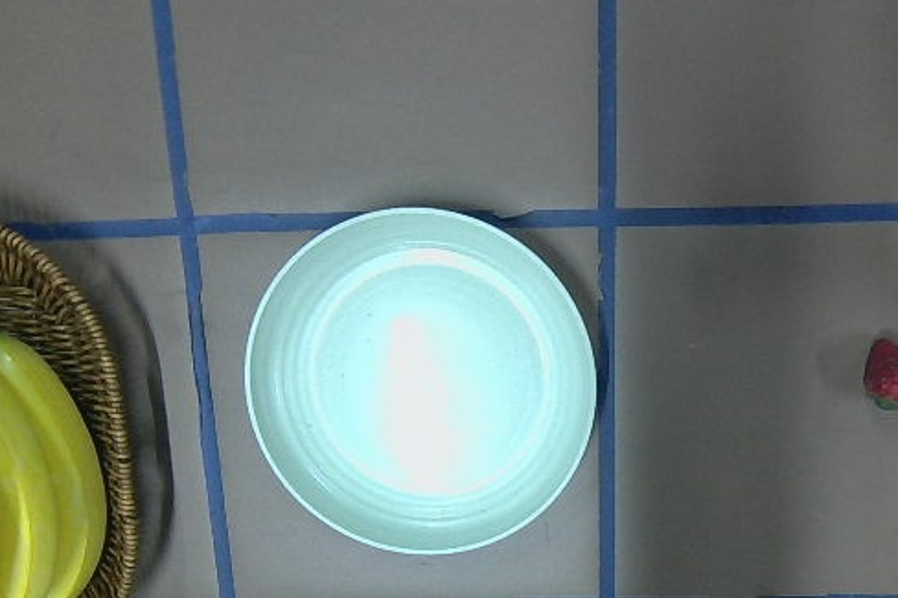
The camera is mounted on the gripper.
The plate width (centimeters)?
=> 19.5 centimetres
